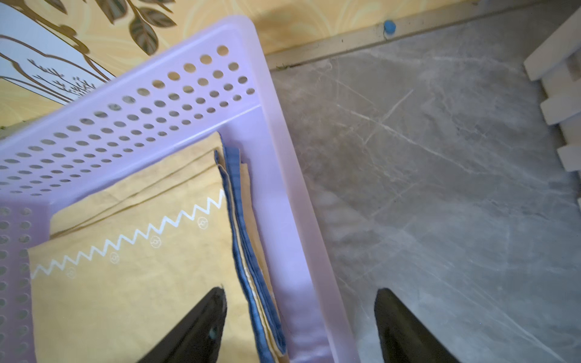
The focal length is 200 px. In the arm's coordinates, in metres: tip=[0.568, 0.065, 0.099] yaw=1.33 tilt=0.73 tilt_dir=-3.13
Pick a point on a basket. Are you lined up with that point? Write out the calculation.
Basket: at (200, 89)
Going straight down, the gripper lands at: (317, 270)
Gap right in the picture ≈ -0.095 m
Gap up in the picture ≈ 0.143 m
Picture right, in the arm's axes = (cos(yaw), sin(yaw)) = (cos(1.33), sin(1.33)) = (0.238, 0.971)
Picture up, in the arm's axes = (-sin(yaw), cos(yaw)) = (-0.971, 0.238)
Move = gap right × picture right + gap up × picture up = -0.095 × (0.238, 0.971) + 0.143 × (-0.971, 0.238) = (-0.161, -0.058) m
New position = tip + move = (0.568, 0.065) + (-0.161, -0.058) = (0.407, 0.007) m
Distance to move = √((-0.161)² + (-0.058)²) = 0.171 m
Lined up (within 0.02 m)? 0.171 ≥ 0.02, so no
